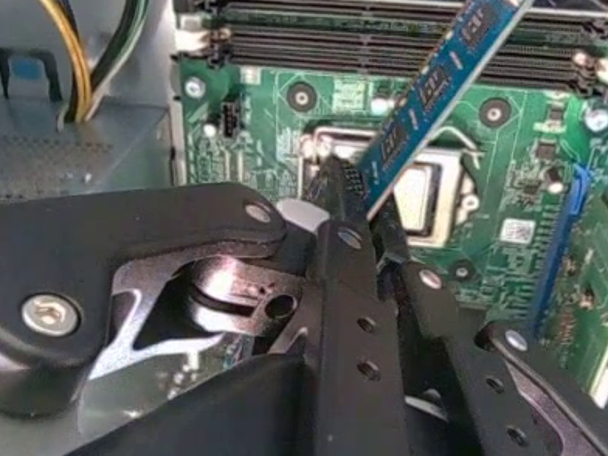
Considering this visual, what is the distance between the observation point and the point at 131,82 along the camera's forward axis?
26.2 cm

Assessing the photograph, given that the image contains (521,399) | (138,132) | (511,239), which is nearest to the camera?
(521,399)

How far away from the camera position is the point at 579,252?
0.772 feet

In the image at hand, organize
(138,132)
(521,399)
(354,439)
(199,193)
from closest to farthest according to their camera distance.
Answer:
(354,439) → (521,399) → (199,193) → (138,132)

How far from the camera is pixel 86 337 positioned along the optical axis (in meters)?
0.072

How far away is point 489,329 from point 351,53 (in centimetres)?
13.9

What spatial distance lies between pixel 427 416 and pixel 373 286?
26 mm

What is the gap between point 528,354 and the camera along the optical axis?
0.118 m

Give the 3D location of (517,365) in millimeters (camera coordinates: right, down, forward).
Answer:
(40, 26, 114)

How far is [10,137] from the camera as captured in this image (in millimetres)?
237

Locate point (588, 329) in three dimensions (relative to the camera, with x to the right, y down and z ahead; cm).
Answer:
(10.1, 3.6, 21.7)

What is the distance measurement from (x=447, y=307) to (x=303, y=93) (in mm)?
144

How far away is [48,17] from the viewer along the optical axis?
253mm

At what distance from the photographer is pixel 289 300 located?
12.4 cm

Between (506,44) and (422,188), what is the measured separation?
66 millimetres

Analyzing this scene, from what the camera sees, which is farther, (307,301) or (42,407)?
(307,301)

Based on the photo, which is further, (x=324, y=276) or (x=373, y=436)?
(x=324, y=276)

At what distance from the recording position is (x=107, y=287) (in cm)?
8.2

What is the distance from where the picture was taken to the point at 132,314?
0.099 meters

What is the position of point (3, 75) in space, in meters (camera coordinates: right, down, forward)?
(-0.131, -0.067, 0.269)

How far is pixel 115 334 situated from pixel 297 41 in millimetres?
161

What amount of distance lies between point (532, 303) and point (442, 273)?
44mm
